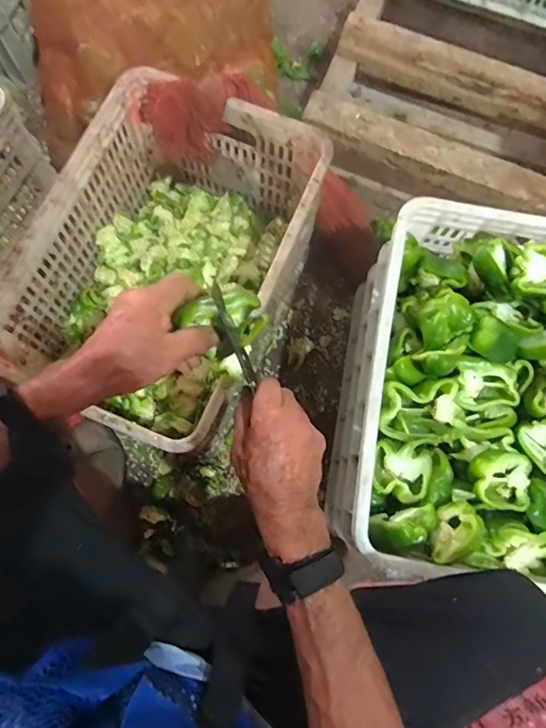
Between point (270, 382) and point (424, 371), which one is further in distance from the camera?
point (424, 371)

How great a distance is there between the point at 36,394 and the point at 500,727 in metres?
0.732

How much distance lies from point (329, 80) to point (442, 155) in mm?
286

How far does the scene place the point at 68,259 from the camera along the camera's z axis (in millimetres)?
725

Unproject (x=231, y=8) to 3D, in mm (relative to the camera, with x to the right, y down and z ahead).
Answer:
(-74, -624, 829)

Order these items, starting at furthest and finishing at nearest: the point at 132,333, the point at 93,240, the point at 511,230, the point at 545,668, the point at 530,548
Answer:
the point at 93,240
the point at 511,230
the point at 530,548
the point at 545,668
the point at 132,333

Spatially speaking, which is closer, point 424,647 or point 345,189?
point 424,647

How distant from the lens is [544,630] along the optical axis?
407 mm

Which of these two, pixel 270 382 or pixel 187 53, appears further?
pixel 187 53

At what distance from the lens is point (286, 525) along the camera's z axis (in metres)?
0.370

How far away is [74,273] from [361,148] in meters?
0.574

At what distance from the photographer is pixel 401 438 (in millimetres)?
608

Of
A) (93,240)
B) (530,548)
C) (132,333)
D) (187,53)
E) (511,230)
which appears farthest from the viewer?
(187,53)

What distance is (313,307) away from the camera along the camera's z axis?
36.58 inches

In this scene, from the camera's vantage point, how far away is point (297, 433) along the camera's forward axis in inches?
15.21

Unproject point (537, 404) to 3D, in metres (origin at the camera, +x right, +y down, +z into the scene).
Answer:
(0.373, 0.059, 0.649)

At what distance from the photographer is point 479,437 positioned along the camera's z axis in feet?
2.115

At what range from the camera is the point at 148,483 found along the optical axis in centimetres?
81.1

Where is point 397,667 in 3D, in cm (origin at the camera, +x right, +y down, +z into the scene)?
(12.3, 30.0, 43.3)

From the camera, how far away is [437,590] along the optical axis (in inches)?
18.25

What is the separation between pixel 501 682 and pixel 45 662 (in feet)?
1.303

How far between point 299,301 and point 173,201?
305mm

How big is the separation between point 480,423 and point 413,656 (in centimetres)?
33.9
